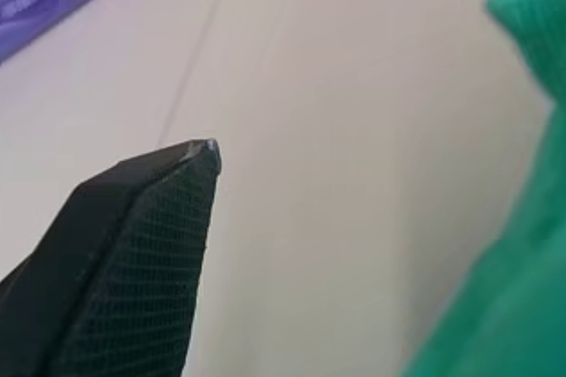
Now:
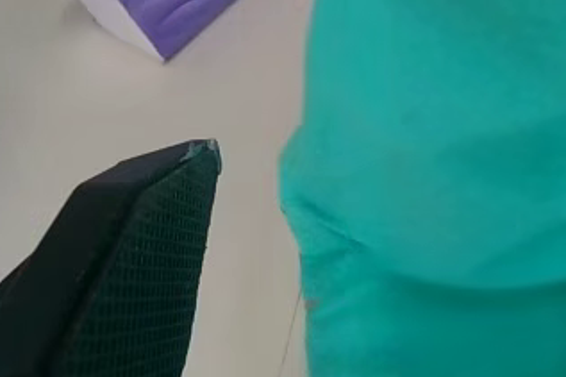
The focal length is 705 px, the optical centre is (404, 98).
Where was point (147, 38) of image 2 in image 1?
out of view
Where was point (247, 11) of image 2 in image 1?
[58, 43]
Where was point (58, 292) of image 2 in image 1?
on the gripper
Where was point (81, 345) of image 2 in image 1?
on the gripper
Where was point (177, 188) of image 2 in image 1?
on the gripper
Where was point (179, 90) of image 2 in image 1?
out of view
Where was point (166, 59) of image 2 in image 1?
out of view
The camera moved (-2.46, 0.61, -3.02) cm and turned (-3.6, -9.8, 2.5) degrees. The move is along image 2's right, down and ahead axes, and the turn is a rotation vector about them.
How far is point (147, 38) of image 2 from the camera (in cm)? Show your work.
Same point in image 1: out of view, so can't triangulate
Depth ≈ 38.9 cm
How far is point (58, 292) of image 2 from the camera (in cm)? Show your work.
Same point in image 1: it moves with the camera, so can't triangulate
Depth ≈ 6.3 cm
